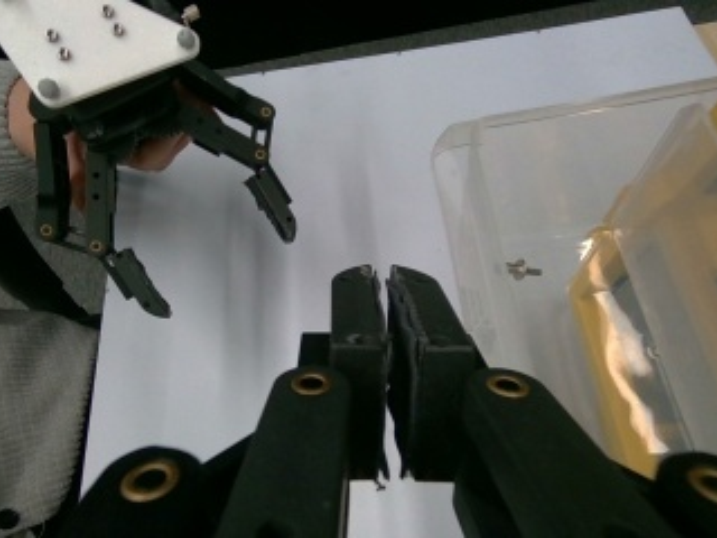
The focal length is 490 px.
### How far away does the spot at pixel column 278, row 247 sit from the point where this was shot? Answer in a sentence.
The spot at pixel column 278, row 247 has a depth from the camera of 369 millimeters.

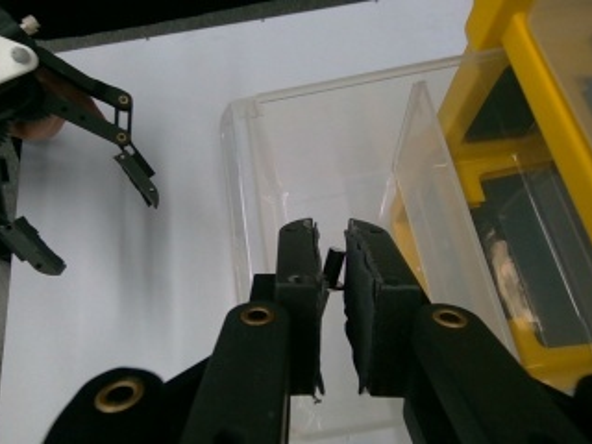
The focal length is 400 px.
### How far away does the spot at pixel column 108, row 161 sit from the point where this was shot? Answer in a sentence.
The spot at pixel column 108, row 161 has a depth from the camera of 382 millimeters.

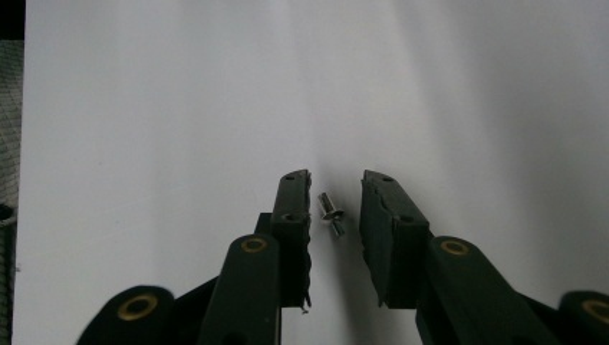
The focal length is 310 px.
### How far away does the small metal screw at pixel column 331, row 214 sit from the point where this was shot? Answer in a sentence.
The small metal screw at pixel column 331, row 214 has a depth from the camera of 115 millimeters.

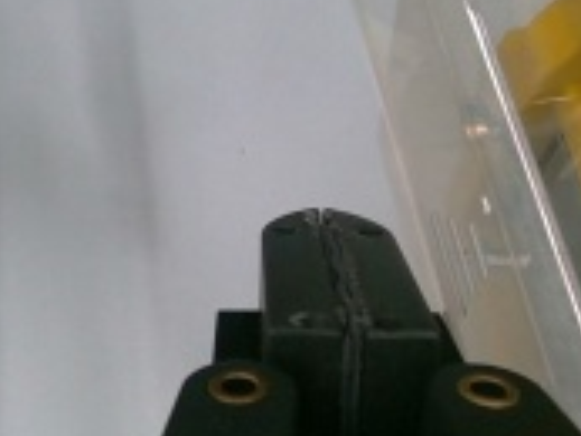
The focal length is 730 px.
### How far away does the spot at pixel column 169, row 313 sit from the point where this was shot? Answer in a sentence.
The spot at pixel column 169, row 313 has a depth from the camera of 287 millimeters.

